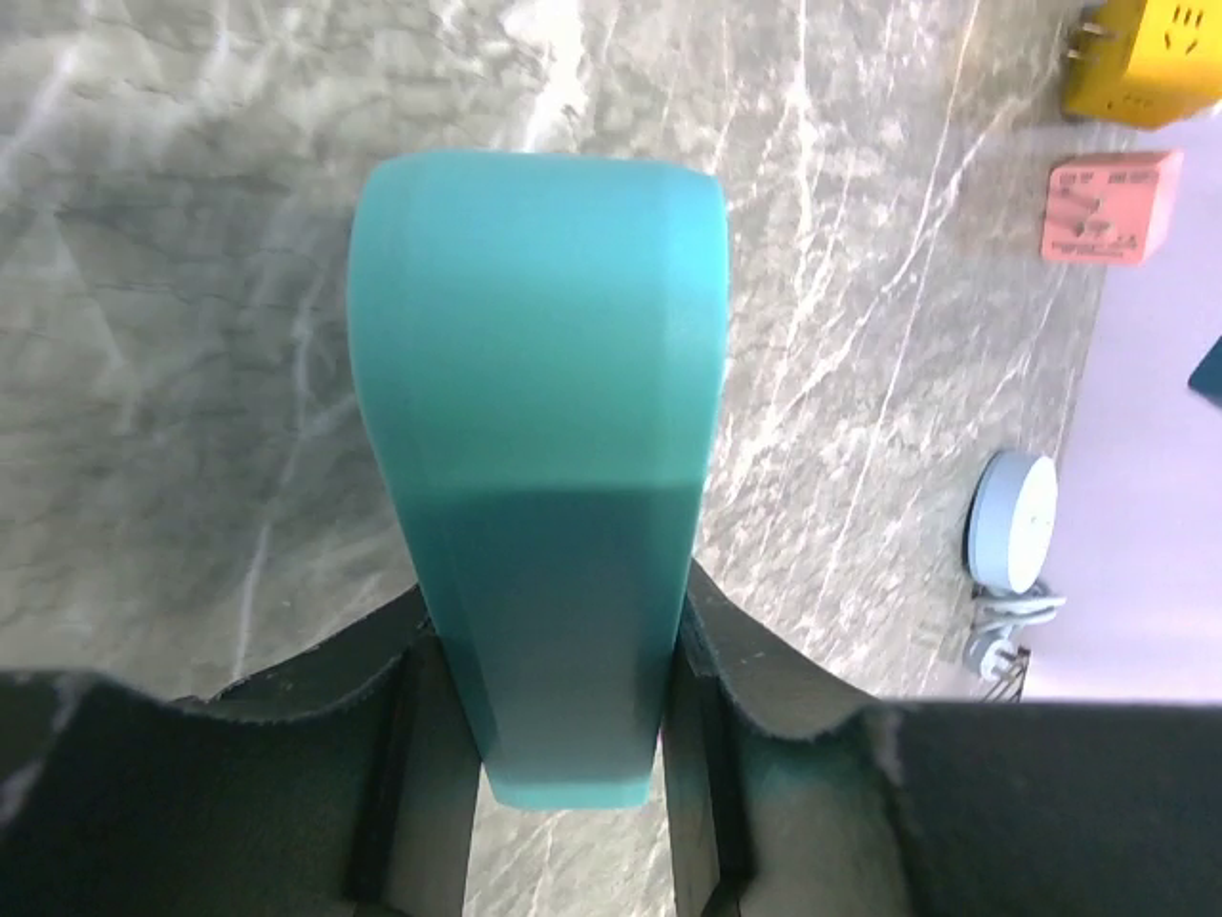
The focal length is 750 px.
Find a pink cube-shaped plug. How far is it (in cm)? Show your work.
Location: (1110, 199)
Edges: (1113, 155), (1113, 262)
Apparent size = 262 - 155 = 107 px
Actual size ~ 6.4 cm
Depth = focal length * actual size / apparent size = 750 * 6.4 / 107 = 44.9 cm
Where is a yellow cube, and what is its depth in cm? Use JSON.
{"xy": [1148, 56], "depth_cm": 40.9}
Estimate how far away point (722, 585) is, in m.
0.31
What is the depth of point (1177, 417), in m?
0.64
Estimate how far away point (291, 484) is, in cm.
16.7
